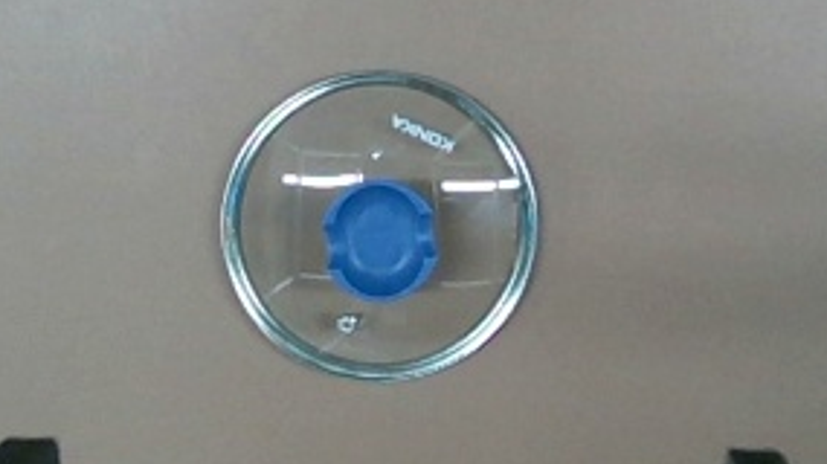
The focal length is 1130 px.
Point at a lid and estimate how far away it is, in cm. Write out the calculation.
Position in the image: (381, 207)
Opposite edges: (221, 226), (535, 226)
Size in the image = 535 − 221 = 314 px
Physical size ≈ 17.2 cm
Distance = focal length × physical size ÷ size in the image = 1130 × 17.2 ÷ 314 = 61.9 cm
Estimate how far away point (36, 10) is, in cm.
60.7
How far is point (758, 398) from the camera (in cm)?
64.1
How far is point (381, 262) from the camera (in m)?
0.570
